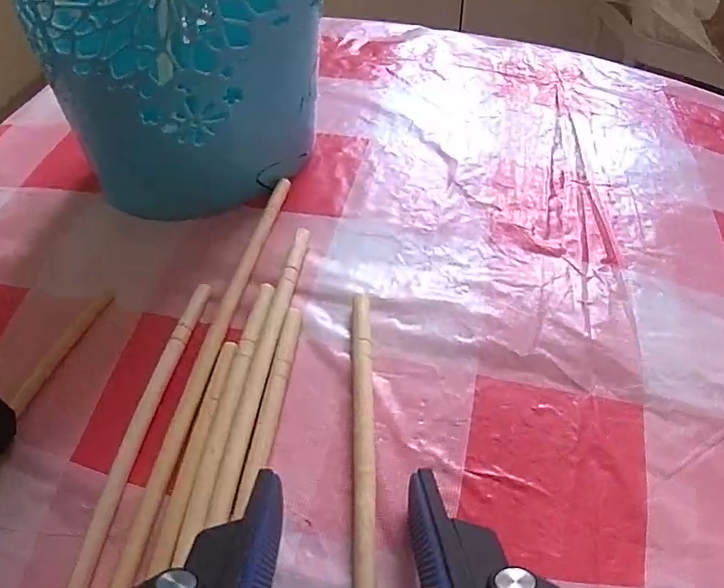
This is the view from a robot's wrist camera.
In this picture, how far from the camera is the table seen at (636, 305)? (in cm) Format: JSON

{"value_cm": 16.2}

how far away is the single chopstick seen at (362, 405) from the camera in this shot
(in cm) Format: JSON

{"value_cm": 13.7}

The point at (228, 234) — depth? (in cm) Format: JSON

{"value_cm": 18.5}

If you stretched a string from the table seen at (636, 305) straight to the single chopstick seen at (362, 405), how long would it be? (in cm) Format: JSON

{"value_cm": 10.3}

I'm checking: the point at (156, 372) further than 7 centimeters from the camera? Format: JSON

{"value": true}

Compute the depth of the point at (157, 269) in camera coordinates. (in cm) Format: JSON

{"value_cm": 17.4}

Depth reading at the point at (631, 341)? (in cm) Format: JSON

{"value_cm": 15.3}

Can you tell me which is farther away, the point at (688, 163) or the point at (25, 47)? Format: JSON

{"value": "point at (25, 47)"}

